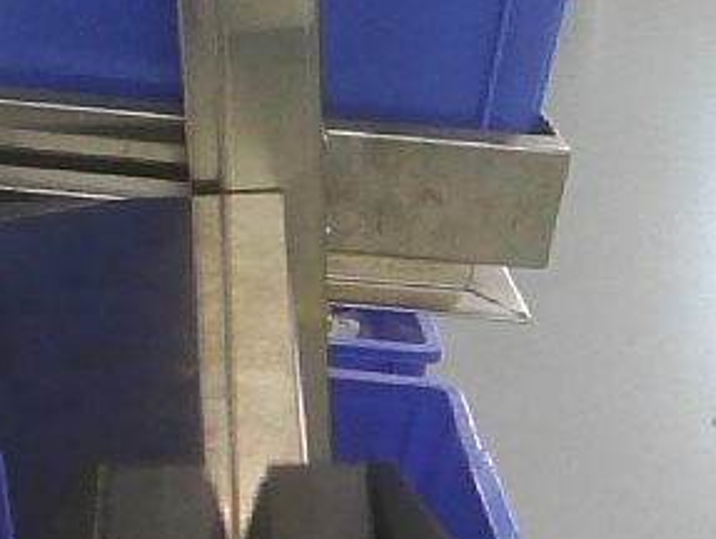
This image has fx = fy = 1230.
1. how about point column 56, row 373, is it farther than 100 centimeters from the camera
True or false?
False
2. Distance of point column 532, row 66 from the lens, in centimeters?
I'd estimate 66.3 centimeters.
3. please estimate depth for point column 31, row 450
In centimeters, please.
Somewhere near 39.5 centimeters.
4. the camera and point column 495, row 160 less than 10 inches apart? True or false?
False
